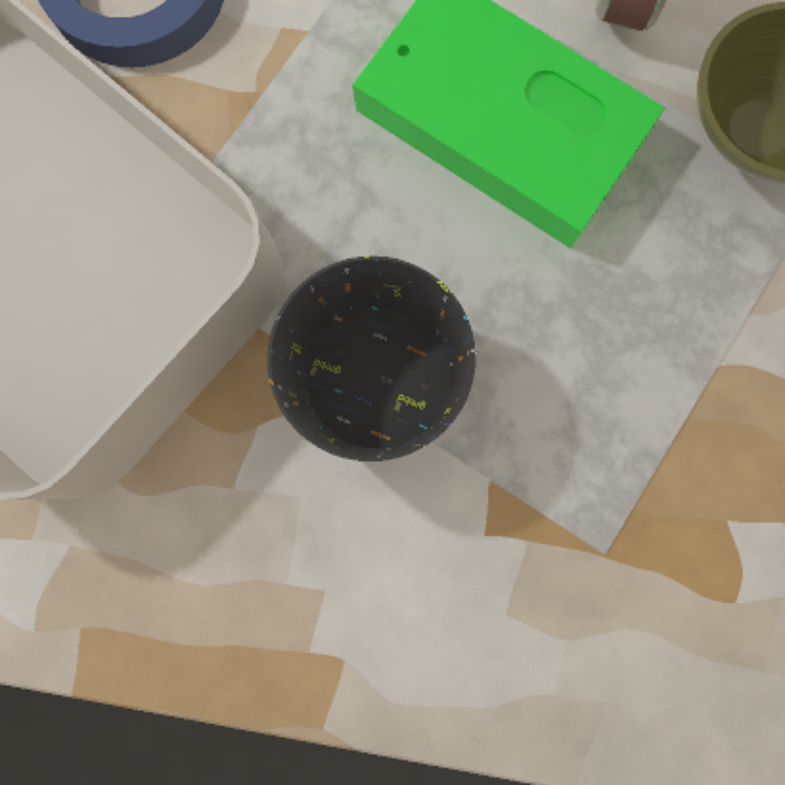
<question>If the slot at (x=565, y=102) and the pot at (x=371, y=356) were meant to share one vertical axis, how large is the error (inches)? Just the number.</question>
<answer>7</answer>
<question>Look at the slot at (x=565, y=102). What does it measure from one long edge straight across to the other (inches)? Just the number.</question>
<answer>1</answer>
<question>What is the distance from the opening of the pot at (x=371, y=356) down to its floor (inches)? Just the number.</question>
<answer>3</answer>
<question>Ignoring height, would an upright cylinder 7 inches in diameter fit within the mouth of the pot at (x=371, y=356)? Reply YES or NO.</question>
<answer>NO</answer>
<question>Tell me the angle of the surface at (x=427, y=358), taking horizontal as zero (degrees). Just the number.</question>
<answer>0</answer>
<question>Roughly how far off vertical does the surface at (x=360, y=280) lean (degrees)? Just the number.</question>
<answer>7</answer>
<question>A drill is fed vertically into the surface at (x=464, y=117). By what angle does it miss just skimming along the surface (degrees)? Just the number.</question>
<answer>90</answer>
